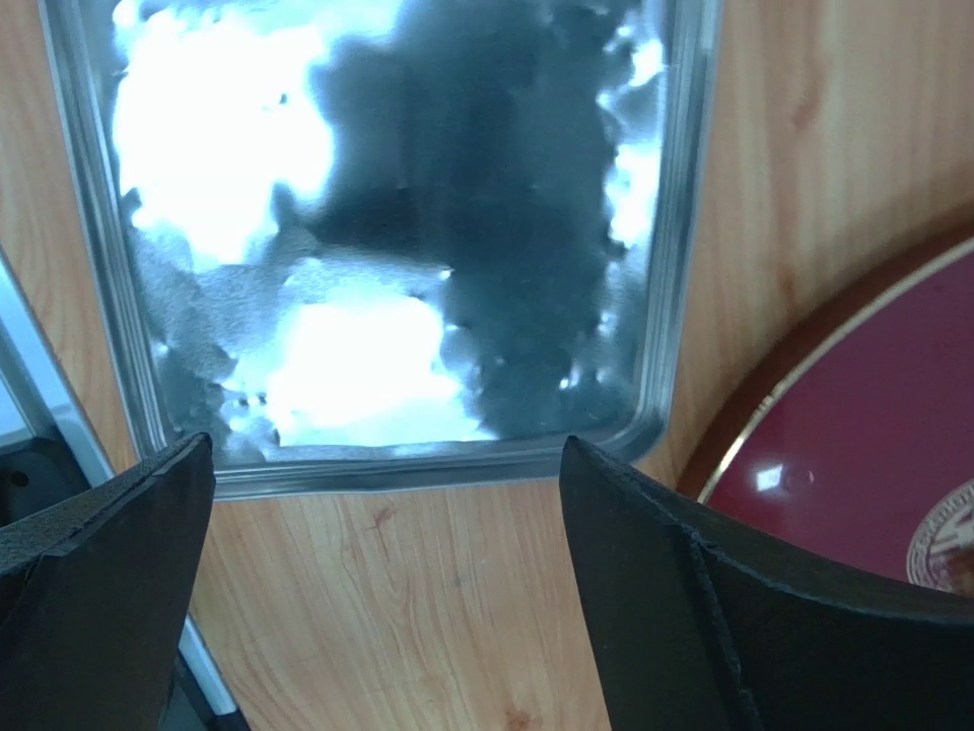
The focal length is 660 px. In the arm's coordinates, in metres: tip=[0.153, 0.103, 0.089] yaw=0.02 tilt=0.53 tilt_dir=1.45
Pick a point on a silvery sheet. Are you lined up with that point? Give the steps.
Silvery sheet: pixel (387, 158)
Where the gripper would land: (368, 344)
Offset right in the image ≈ 0.006 m
Offset up in the image ≈ 0.060 m
Image right, in the arm's axes = (cos(yaw), sin(yaw)) = (cos(0.02), sin(0.02)) = (1.000, 0.020)
Image up, in the arm's axes = (-sin(yaw), cos(yaw)) = (-0.020, 1.000)
Move = offset right × image right + offset up × image up = 0.006 × (1.000, 0.020) + 0.060 × (-0.020, 1.000) = (0.005, 0.060) m
New position = tip + move = (0.153, 0.103) + (0.005, 0.060) = (0.158, 0.163) m
Distance to move = √(0.005² + 0.060²) = 0.060 m
Lined up (within 0.02 m)? 0.060 ≥ 0.02, so no
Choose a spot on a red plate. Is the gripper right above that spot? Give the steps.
Red plate: pixel (860, 455)
Where the gripper would land: (368, 344)
Offset right in the image ≈ 0.192 m
Offset up in the image ≈ -0.048 m
Image right, in the arm's axes = (cos(yaw), sin(yaw)) = (cos(0.02), sin(0.02)) = (1.000, 0.020)
Image up, in the arm's axes = (-sin(yaw), cos(yaw)) = (-0.020, 1.000)
Move = offset right × image right + offset up × image up = 0.192 × (1.000, 0.020) + (-0.048) × (-0.020, 1.000) = (0.193, -0.044) m
New position = tip + move = (0.153, 0.103) + (0.193, -0.044) = (0.346, 0.059) m
Distance to move = √(0.193² + (-0.044)²) = 0.198 m
Lined up (within 0.02 m)? 0.198 ≥ 0.02, so no
